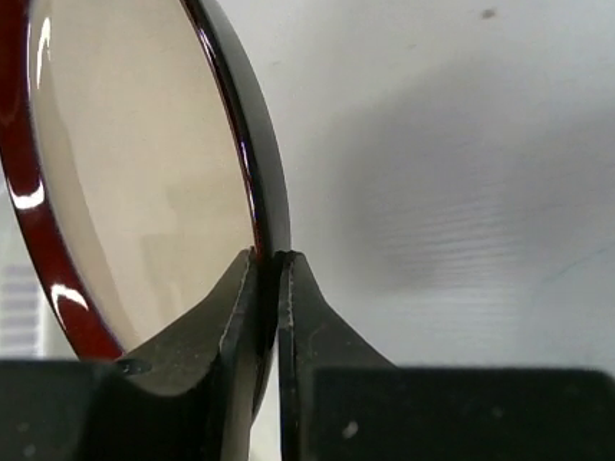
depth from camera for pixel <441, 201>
31.8 cm

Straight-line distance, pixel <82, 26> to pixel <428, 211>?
20.6 cm

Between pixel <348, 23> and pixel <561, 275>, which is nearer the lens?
Pixel <561, 275>

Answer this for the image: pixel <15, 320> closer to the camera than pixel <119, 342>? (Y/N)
N

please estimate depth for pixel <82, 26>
20.7 cm

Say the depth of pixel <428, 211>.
32.5 cm

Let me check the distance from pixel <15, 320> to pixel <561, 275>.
67.8 cm

